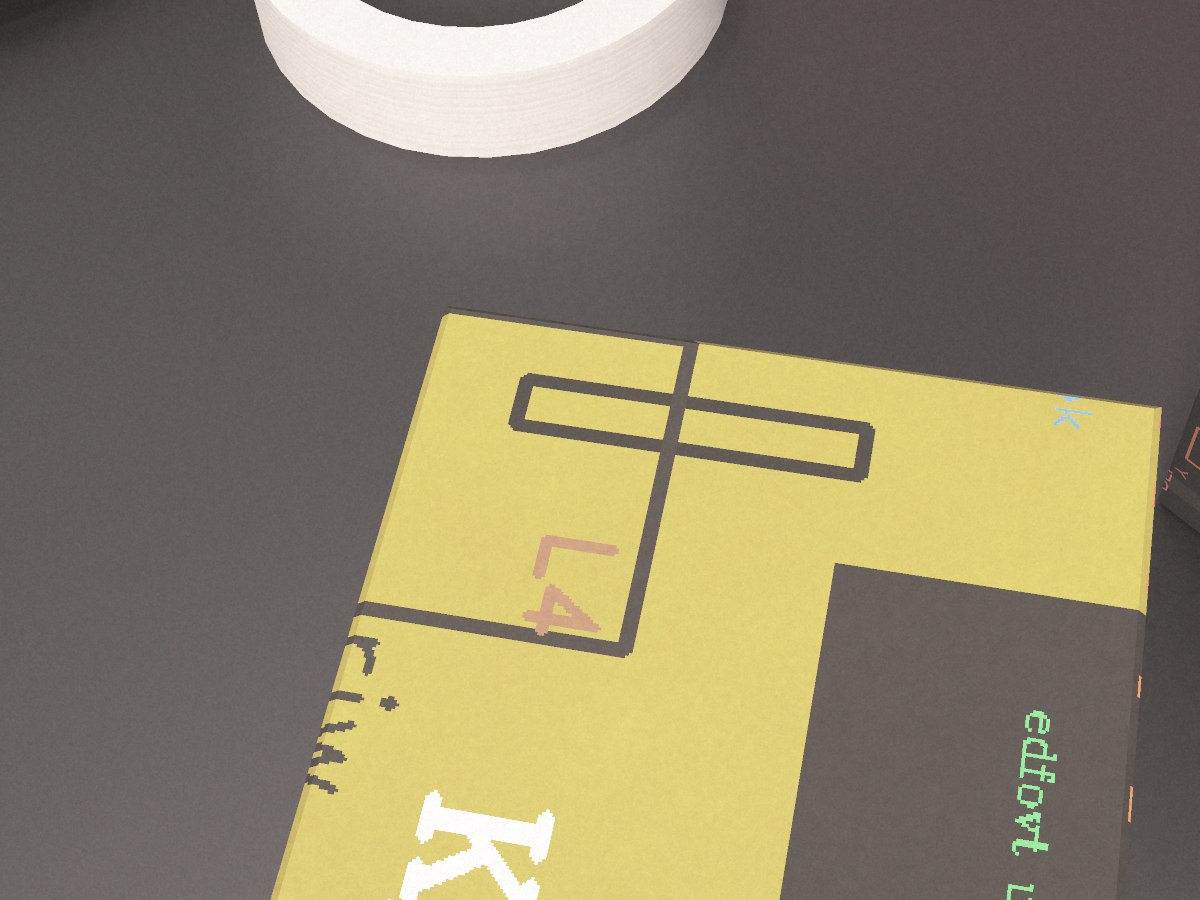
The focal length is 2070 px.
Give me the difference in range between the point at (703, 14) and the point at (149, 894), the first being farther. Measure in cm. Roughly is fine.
8

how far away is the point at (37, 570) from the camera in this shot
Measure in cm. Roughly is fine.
37

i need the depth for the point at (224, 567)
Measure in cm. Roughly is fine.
37

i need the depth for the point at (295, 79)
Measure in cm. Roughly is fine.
42

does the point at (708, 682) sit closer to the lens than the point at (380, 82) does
Yes

